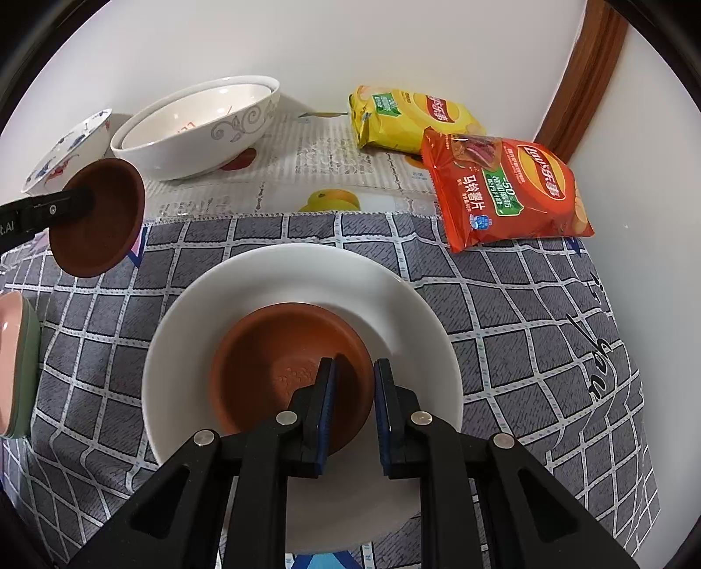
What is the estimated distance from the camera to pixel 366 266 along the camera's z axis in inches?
4.60

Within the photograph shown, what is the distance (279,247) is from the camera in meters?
0.115

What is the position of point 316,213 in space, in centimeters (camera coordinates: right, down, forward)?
(-3.0, -6.5, 19.7)

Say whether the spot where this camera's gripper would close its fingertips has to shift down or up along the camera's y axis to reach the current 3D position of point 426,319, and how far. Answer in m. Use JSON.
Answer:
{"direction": "up", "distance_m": 0.028}

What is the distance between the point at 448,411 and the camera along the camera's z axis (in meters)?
0.090

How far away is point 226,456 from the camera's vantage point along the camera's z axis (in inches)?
2.44

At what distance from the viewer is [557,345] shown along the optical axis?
6.40 inches

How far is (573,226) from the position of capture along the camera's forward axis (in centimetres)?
20.1

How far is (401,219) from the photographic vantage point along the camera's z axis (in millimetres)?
204

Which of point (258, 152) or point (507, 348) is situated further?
point (258, 152)

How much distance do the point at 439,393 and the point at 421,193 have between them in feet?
0.646

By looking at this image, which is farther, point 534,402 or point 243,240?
point 243,240

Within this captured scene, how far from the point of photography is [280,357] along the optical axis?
0.396ft

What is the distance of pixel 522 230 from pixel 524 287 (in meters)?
0.049

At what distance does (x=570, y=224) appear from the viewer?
0.198 metres

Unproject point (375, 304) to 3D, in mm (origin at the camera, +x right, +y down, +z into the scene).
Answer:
(9, 3, 120)

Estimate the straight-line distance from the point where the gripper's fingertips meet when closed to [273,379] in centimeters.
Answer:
4.1

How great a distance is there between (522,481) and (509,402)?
0.345 feet

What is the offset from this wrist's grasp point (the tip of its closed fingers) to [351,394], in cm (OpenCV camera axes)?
(-0.3, 0.4, -2.1)

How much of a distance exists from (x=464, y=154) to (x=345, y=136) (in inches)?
6.27

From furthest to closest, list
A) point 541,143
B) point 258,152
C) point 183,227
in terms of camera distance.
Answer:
point 541,143, point 258,152, point 183,227

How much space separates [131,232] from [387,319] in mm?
141

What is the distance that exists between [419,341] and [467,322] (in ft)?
0.234

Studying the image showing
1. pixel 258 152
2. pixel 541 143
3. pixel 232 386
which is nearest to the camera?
pixel 232 386

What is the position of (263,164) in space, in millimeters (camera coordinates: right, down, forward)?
(-93, -136, 238)

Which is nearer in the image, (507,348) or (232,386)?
(232,386)

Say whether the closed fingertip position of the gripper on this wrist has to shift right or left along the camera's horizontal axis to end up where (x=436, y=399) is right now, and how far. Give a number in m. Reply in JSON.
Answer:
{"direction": "right", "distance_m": 0.030}
